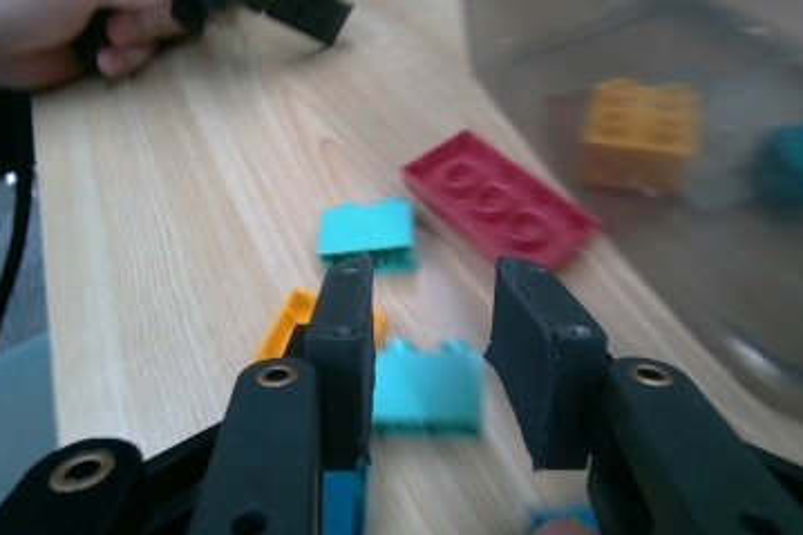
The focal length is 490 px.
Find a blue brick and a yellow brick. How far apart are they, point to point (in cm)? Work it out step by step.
Blue brick: at (370, 229), depth ≈ 16.0 cm
Yellow brick: at (640, 128), depth ≈ 15.4 cm
Gap across the image ≈ 9.2 cm
Depth gap = 16.0 - 15.4 = 0.6 cm
Total distance = √(gap across the image² + depth gap²) = √(9.2² + 0.6²) = 9.2 cm
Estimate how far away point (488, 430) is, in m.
0.132
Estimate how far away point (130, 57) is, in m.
0.264
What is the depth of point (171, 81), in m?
0.263
